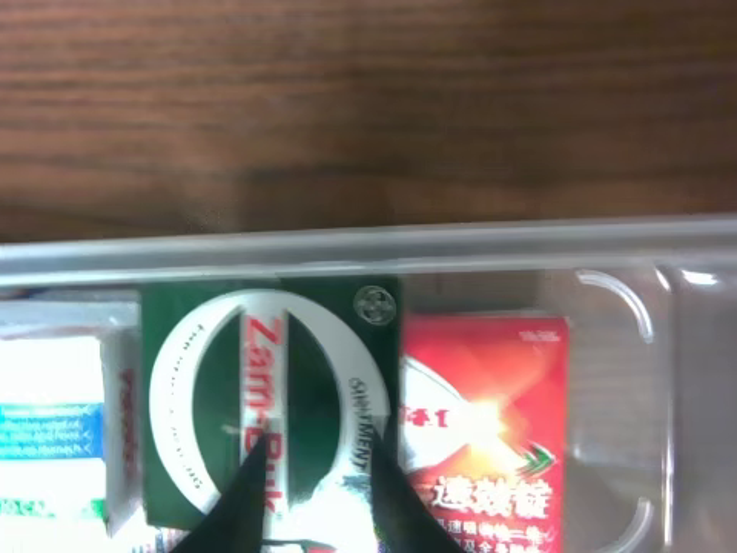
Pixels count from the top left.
### Quick one: the spot at (415, 355) or the spot at (455, 111), which is farther out from the camera? Reply in plain English.
Comparing the spot at (415, 355) and the spot at (455, 111), the more distant object is the spot at (455, 111).

### What distance is there between the spot at (588, 415) and the spot at (415, 355) (cm)? Reply in plain English.
The spot at (588, 415) and the spot at (415, 355) are 7.8 cm apart.

### For this image, is the camera closer to the spot at (72, 117) or not, when compared with the spot at (429, 481)? Return a boolean.
false

### Guess how far the spot at (329, 182) is from the lens. [cm] Reply in plain English.
The spot at (329, 182) sits 16.8 cm from the camera.

